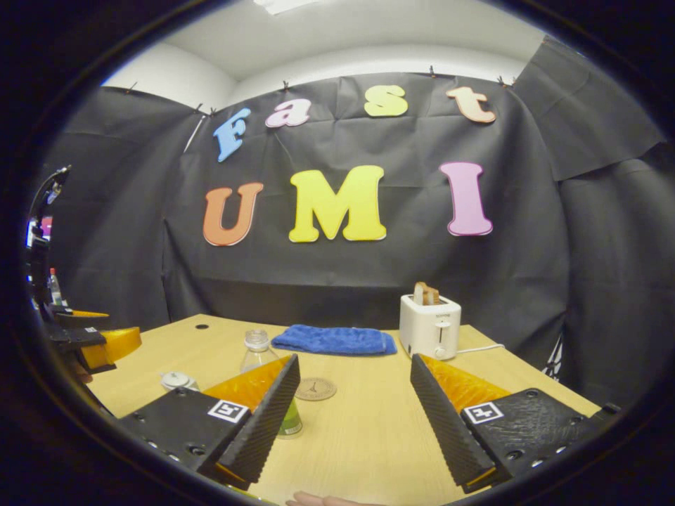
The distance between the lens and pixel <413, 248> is 708 mm.
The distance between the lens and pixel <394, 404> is 310 mm.
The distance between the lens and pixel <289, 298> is 809 mm.
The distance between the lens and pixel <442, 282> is 681 mm.
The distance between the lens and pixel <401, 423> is 249 mm.
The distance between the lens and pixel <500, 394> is 66 mm.
